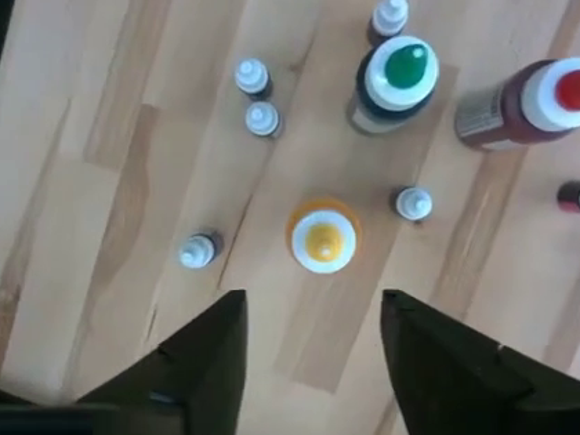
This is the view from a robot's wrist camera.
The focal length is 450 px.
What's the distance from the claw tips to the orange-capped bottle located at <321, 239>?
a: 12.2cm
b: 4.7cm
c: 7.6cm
c: 7.6cm
